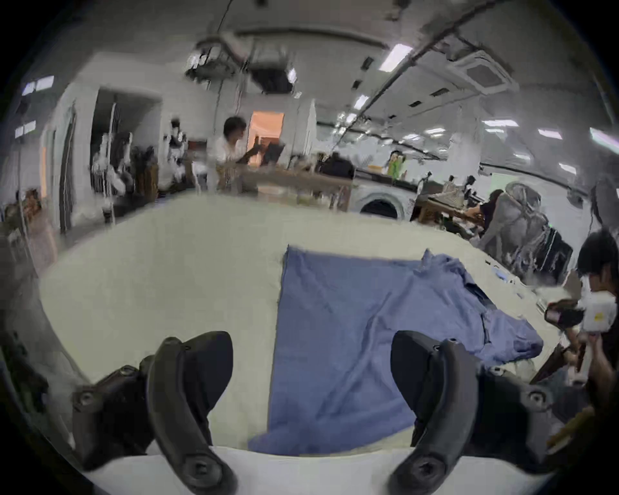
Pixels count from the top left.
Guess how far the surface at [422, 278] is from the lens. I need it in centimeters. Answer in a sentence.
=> From where the picture was taken, the surface at [422, 278] is about 44 cm away.
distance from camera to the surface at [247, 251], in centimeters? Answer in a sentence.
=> Looking through the camera, the surface at [247, 251] is about 45 cm away.
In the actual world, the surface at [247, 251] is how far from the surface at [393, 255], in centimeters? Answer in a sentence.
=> The straight-line distance between the surface at [247, 251] and the surface at [393, 255] is 46 cm.
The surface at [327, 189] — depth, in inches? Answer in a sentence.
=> In this image, the depth of the surface at [327, 189] is roughly 51 in.
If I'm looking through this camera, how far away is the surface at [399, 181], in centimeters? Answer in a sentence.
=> Measured from the camera, the surface at [399, 181] is 131 cm away.
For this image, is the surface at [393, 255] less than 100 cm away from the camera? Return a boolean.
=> true
